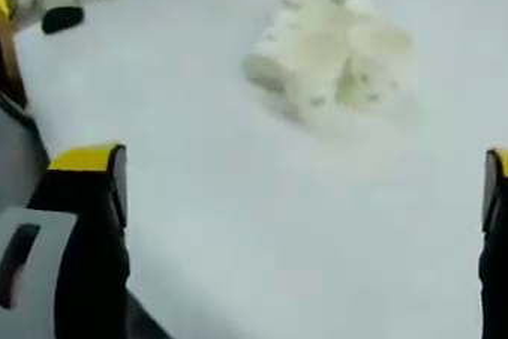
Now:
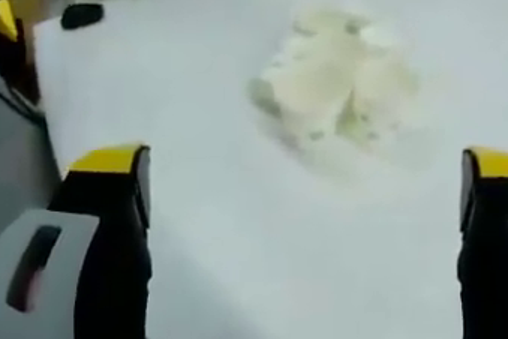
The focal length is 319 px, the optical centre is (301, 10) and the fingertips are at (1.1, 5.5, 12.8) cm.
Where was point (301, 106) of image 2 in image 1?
[301, 72]
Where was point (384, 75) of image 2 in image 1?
[377, 37]
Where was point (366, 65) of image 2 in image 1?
[358, 29]
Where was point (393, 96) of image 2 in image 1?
[389, 58]
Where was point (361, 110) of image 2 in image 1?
[360, 70]
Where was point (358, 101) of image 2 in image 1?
[357, 61]
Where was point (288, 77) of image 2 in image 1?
[285, 46]
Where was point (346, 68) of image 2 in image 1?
[340, 33]
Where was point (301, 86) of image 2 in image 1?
[299, 52]
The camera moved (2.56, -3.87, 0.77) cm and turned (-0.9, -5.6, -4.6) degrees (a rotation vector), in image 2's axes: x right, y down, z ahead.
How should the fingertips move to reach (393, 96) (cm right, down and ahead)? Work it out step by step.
Same point in image 1: (389, 58)
Lens distortion: too large to triangulate
Depth ≈ 29.9 cm
Right of the camera ≈ 9.1 cm
Down from the camera ≈ 8.5 cm
Offset = (right, down, depth) − fingertips = (9.1, 8.5, 29.9) − (1.1, 5.5, 12.8) = (8.0, 3.0, 17.1) cm
Would closing now pinch that exact spot? no
